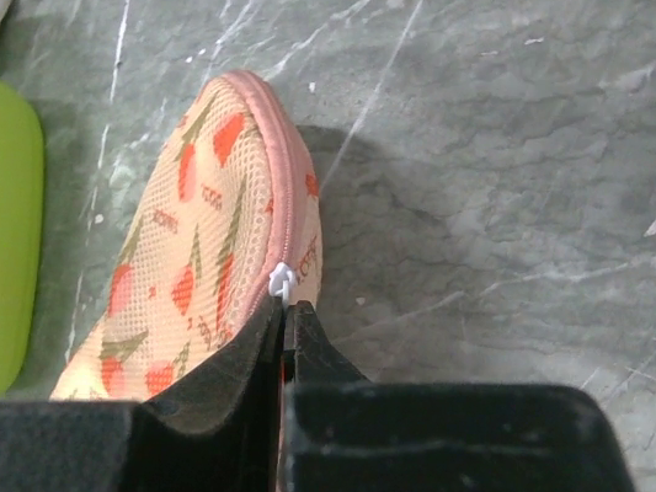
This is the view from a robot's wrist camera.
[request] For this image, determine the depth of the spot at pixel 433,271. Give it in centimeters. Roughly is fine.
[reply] Maybe 23 centimeters.
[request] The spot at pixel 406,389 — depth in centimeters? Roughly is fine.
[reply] Depth: 3 centimeters.
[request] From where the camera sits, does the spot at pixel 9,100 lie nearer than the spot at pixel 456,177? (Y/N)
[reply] N
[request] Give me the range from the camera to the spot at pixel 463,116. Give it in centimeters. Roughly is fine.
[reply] 22 centimeters from the camera.
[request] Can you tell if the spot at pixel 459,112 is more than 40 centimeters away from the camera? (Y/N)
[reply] N
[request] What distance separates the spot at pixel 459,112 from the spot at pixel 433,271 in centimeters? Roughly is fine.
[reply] Straight line: 7 centimeters.
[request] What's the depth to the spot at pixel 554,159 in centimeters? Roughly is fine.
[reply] 21 centimeters, roughly.
